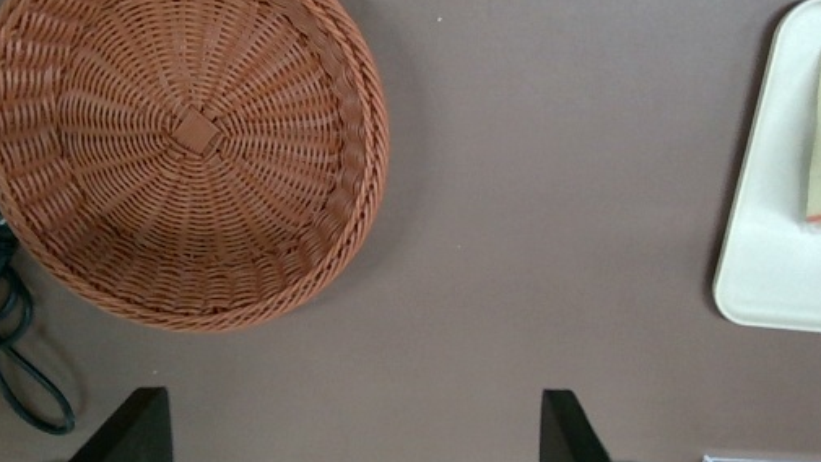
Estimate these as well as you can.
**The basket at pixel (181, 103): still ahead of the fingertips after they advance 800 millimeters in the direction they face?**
Nope.

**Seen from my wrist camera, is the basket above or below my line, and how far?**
70 millimeters up.

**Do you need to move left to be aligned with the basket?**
Yep.

